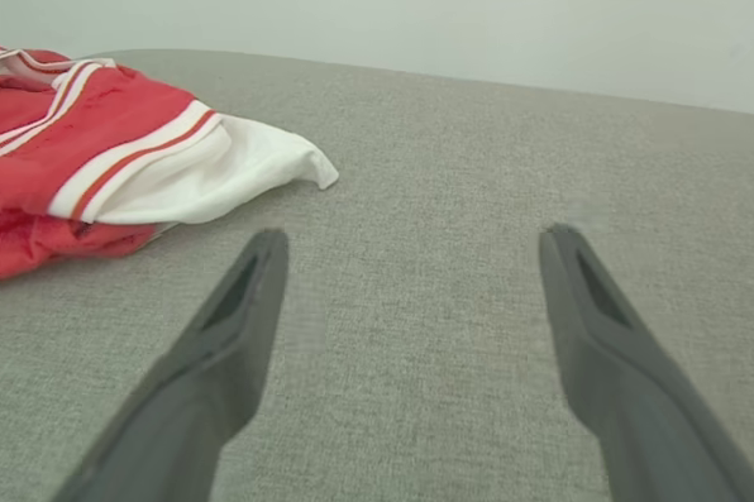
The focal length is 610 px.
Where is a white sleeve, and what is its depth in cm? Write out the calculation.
Position in the image: (184, 185)
Edge pixels: (51, 211), (304, 139)
Size in the image = √((304 − 51)² + (211 − 139)²) = 263 px
Real size ≈ 11.4 cm
Distance from the camera = focal length × real size / size in the image = 610 × 11.4 / 263 = 26.4 cm
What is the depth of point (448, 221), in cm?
29.6
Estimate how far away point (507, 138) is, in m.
0.376
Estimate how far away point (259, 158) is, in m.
0.291
